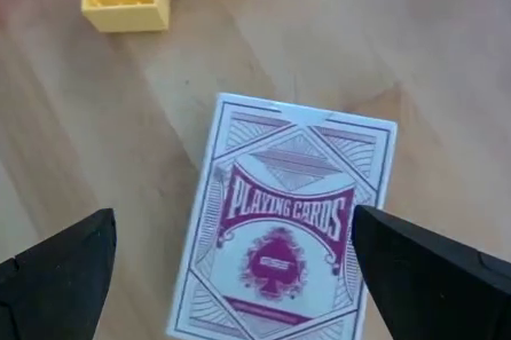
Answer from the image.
Using the gripper's own axes, the move from the fingertips to the purple-and-white playing card box @ <284, 230> is 17mm right, 12mm down and 19mm forward.
